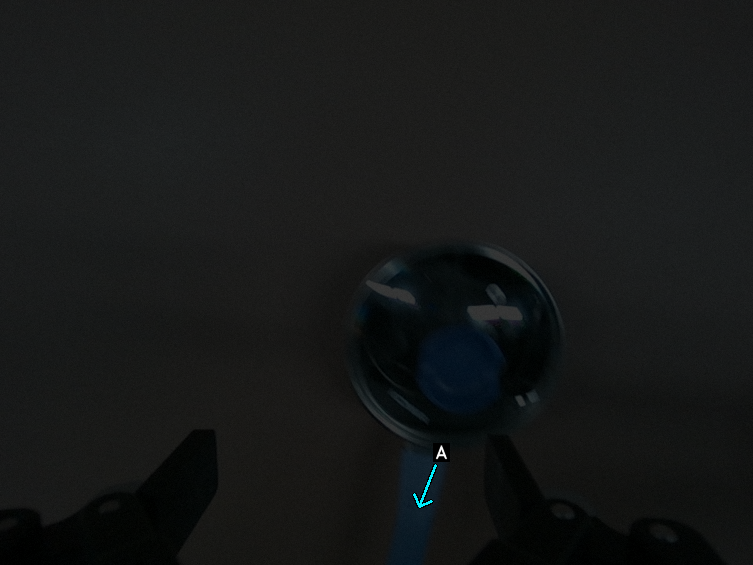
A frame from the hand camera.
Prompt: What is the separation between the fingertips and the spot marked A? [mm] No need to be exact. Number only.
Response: 252

